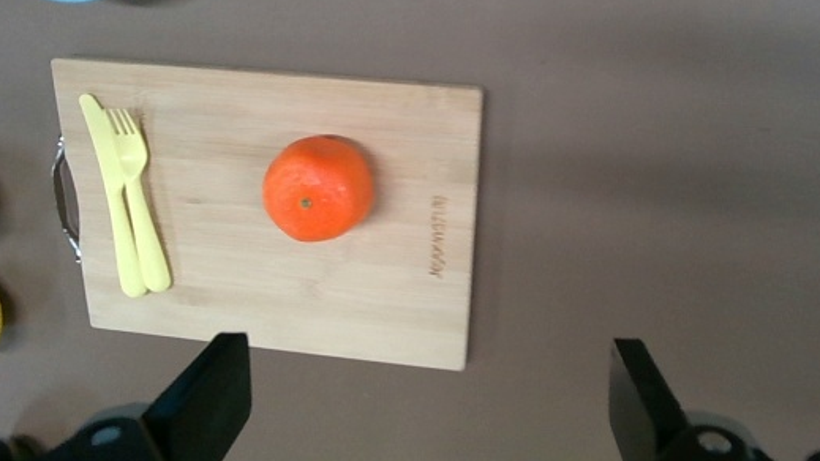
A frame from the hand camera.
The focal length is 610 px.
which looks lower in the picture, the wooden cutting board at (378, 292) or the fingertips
the fingertips
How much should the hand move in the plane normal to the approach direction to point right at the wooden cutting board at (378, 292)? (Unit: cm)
left by 6.4 cm / down by 8.9 cm
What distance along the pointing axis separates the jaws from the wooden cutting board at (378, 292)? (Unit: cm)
32.4 cm
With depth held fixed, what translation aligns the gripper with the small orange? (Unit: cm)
left by 9.1 cm / up by 1.3 cm
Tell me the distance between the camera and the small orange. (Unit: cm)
40.9 cm
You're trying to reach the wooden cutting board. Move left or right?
left
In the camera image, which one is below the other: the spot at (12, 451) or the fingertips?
the spot at (12, 451)
